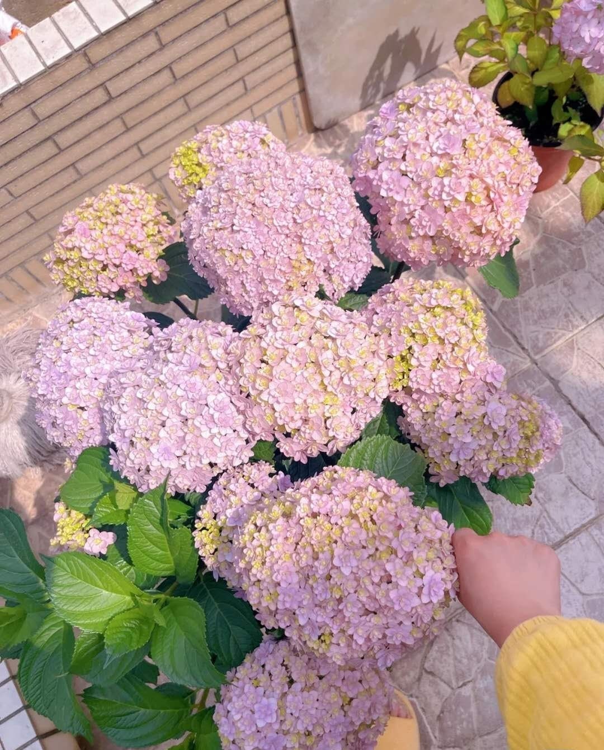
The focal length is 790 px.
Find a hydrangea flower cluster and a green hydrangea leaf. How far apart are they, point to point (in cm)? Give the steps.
Hydrangea flower cluster: at (347, 565), depth ~ 62.6 cm
Green hydrangea leaf: at (52, 677), depth ~ 71.7 cm
Offset across the image ~ 29.1 cm
Depth offset = 71.7 - 62.6 = 9.1 cm
Straight-line distance = sqrt(offset across the image**2 + depth offset**2) = sqrt(29.1**2 + 9.1**2) = 30.5 cm
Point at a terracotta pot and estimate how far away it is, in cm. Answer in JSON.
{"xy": [551, 165], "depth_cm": 131.9}
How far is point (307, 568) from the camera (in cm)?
64.2
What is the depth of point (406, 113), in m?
0.78
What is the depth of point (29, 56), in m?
1.09
